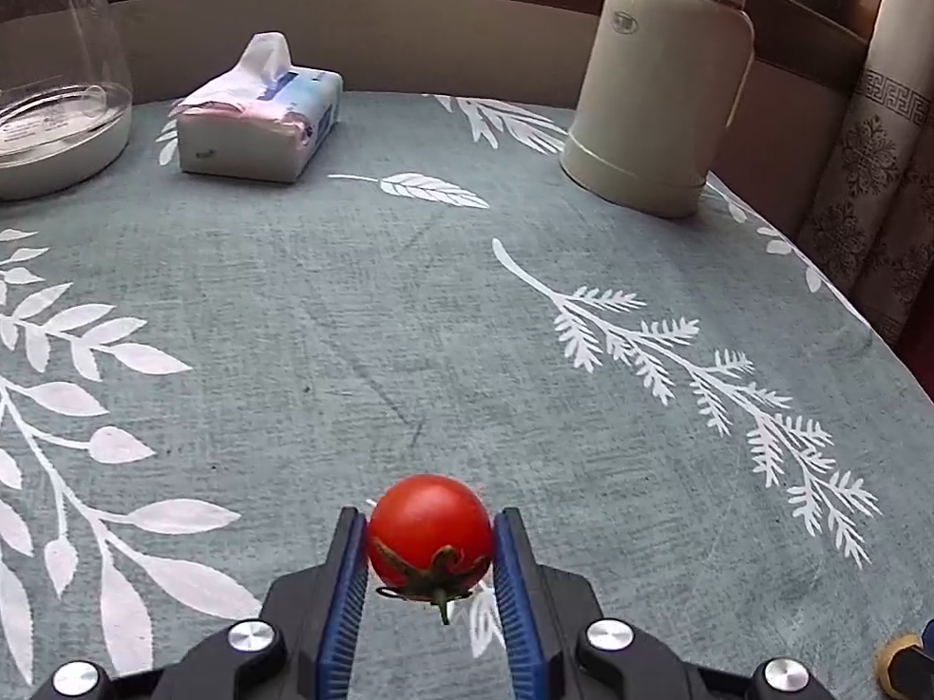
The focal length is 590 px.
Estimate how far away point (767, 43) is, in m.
0.643
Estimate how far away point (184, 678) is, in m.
0.065
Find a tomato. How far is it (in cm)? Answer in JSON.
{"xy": [428, 528], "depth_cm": 11.2}
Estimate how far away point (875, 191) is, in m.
0.696
